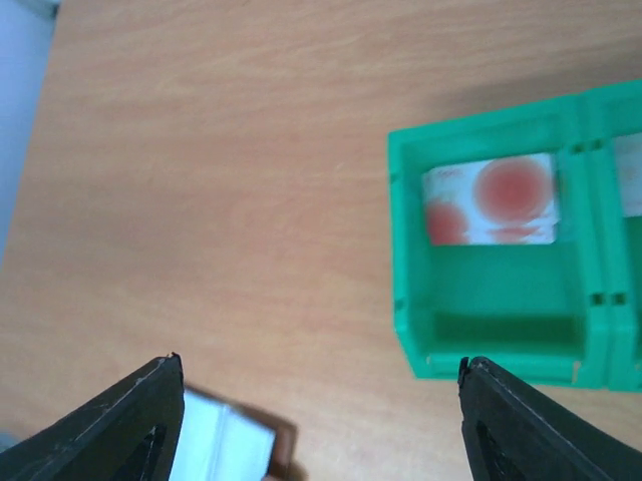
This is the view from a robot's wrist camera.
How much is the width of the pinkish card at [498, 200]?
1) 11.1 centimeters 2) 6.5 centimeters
2)
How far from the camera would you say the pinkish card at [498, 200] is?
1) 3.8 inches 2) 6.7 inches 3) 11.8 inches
3)
